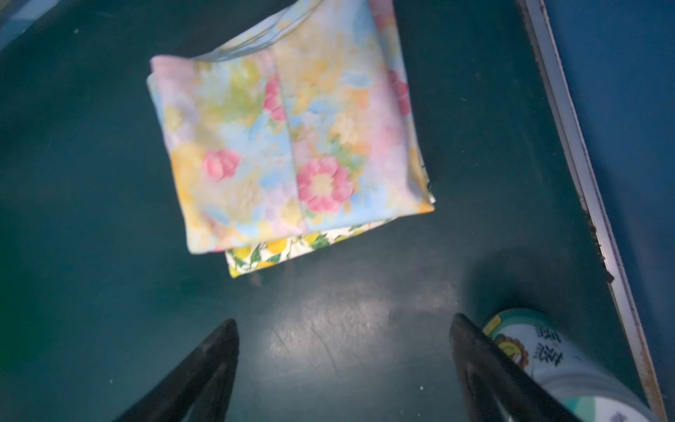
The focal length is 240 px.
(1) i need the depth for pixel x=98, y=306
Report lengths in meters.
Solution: About 0.344 meters
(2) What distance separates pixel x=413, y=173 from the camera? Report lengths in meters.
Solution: About 0.183 meters
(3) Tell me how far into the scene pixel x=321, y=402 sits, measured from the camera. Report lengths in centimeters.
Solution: About 29.1 centimeters
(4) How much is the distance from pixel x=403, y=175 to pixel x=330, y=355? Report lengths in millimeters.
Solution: About 224 millimeters
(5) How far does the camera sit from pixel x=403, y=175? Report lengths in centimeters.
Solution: About 17.8 centimeters
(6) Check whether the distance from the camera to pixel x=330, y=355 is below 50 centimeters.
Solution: Yes
